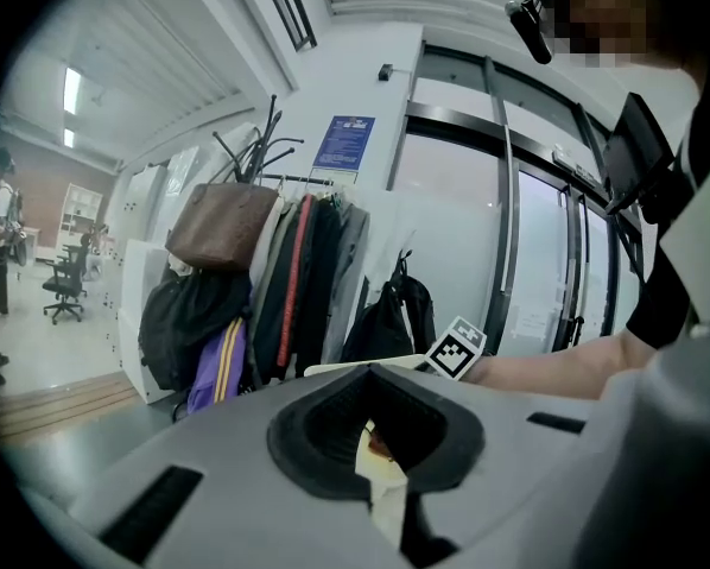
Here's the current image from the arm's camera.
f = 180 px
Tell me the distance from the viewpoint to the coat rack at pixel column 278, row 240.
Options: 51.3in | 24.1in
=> 24.1in
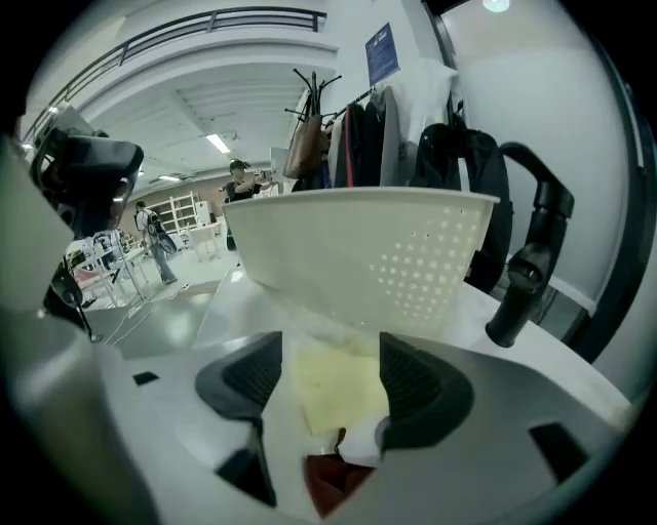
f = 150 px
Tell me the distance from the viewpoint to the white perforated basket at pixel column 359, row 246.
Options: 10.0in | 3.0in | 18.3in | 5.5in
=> 5.5in
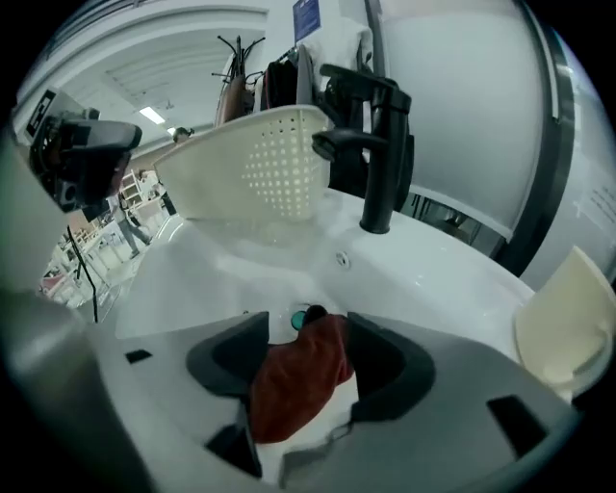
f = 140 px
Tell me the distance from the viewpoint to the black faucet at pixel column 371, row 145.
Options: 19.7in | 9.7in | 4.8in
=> 4.8in
